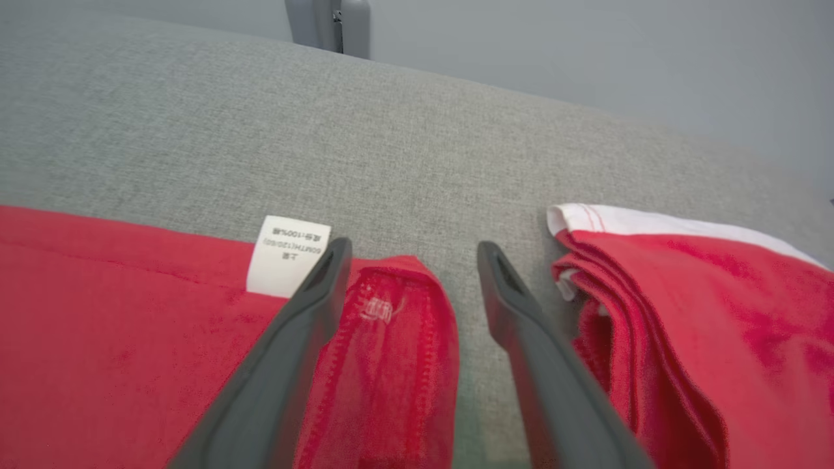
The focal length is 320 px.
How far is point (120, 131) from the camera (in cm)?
15.1
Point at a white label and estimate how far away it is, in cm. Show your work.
Pixel: (287, 255)
Edges: (280, 296), (295, 219)
Size in pixels = sqrt((295 - 280)^2 + (296 - 219)^2) = 78 px
Actual size ≈ 3.2 cm
Depth = focal length * actual size / size in pixels = 320 * 3.2 / 78 = 13.1 cm
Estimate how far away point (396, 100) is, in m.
0.19
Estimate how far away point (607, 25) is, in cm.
40.4
